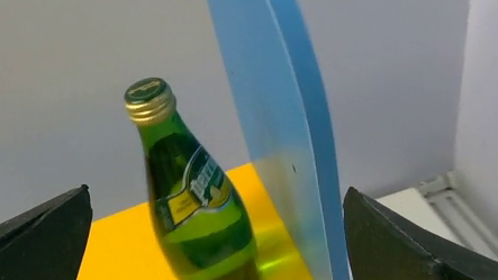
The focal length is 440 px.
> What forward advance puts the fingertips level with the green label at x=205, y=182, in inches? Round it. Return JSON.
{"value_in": 3}
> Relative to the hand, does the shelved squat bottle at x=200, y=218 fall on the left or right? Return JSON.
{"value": "left"}
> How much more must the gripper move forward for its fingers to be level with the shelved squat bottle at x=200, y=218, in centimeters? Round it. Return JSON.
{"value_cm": 6}
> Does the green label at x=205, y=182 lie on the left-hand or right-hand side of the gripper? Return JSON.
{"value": "left"}
